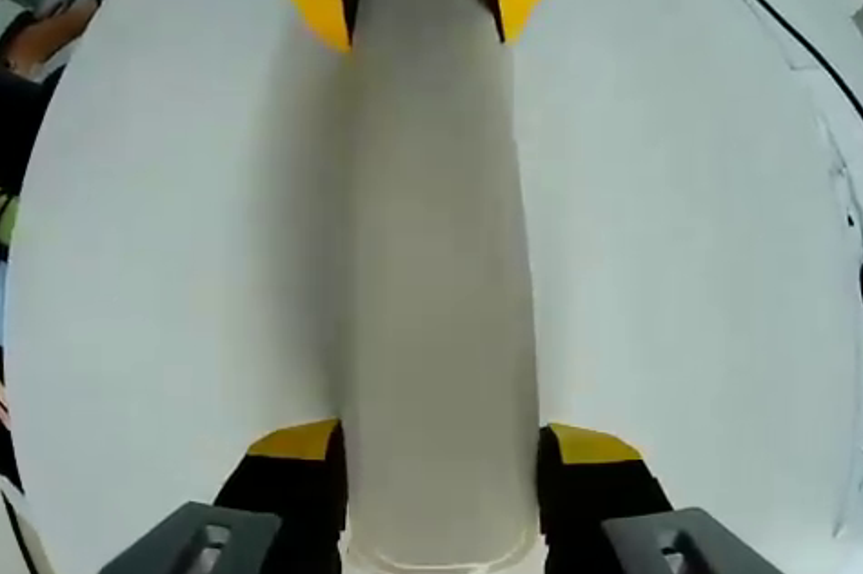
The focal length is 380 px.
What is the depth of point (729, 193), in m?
0.153
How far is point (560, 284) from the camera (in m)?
0.136
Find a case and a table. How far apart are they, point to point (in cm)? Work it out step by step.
Case: at (429, 257), depth ≈ 10.3 cm
Table: at (687, 275), depth ≈ 14.1 cm
Offset in the image plane ≈ 10.8 cm
Depth offset = 14.1 - 10.3 = 3.8 cm
Total distance = √(offset in the image plane² + depth offset²) = √(10.8² + 3.8²) = 11.4 cm
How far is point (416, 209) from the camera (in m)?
0.106
